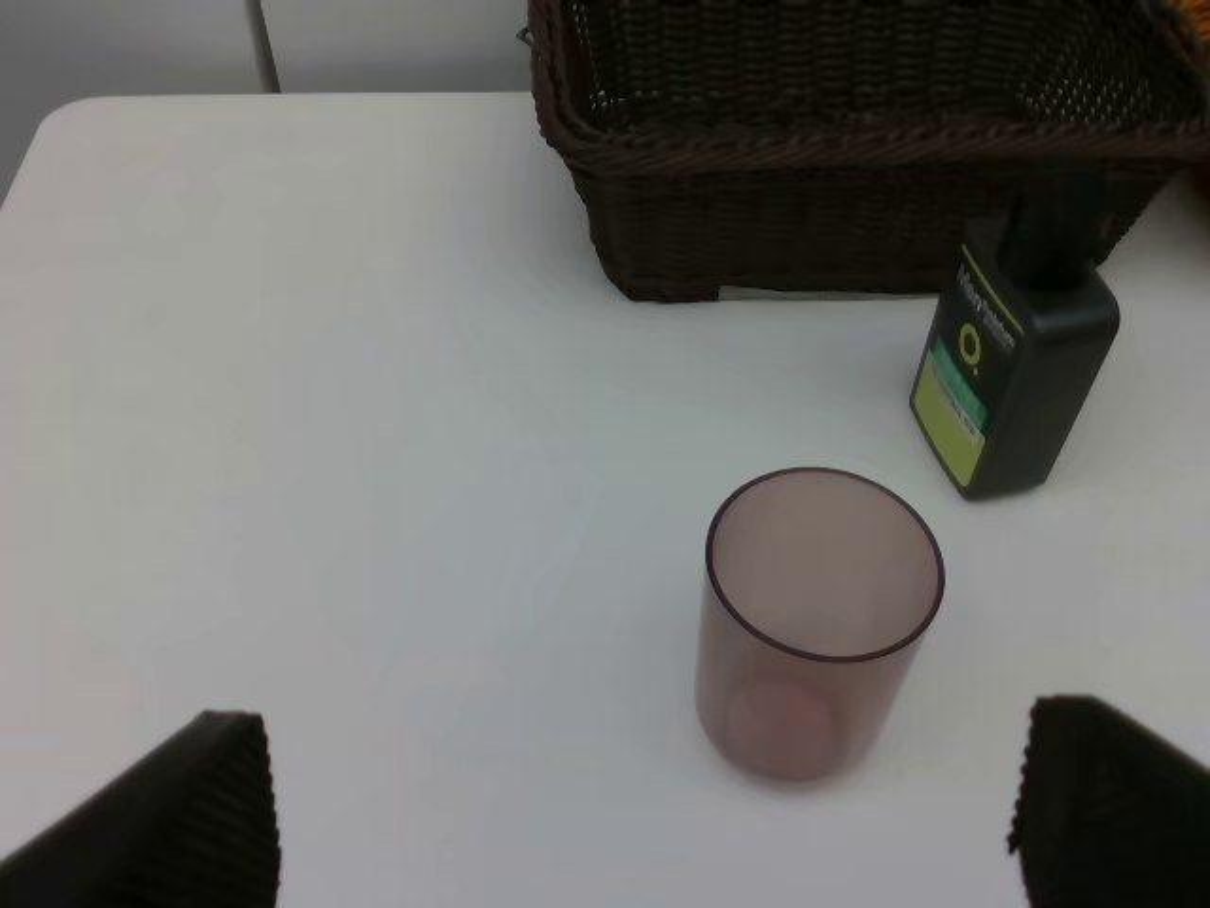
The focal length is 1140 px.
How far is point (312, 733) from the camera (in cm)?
38.8
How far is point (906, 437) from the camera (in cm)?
48.6
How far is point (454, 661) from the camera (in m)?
0.408
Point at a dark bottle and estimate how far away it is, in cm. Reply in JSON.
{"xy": [1018, 379], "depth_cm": 40.5}
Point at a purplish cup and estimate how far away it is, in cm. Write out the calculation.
Pixel: (823, 625)
Opposite edges: (808, 783), (832, 470)
Size in the image = √((832 − 808)² + (783 − 470)²) = 314 px
Physical size ≈ 10.2 cm
Depth = focal length × physical size ÷ size in the image = 1140 × 10.2 ÷ 314 = 37.0 cm
